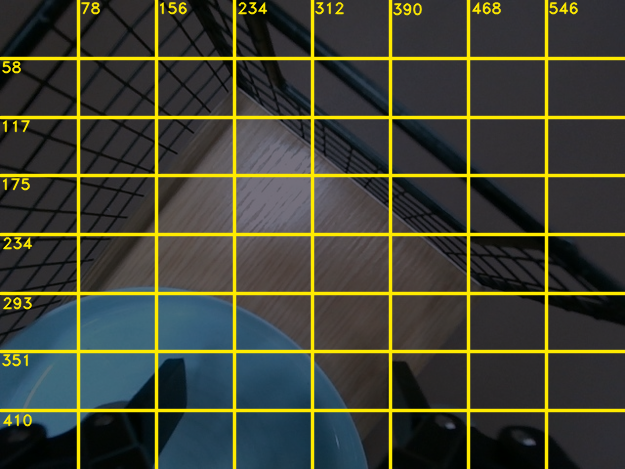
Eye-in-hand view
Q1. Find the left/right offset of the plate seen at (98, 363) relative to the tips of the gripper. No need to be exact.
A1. left 90 mm

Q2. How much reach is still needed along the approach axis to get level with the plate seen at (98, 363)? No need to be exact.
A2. approx. 12 mm

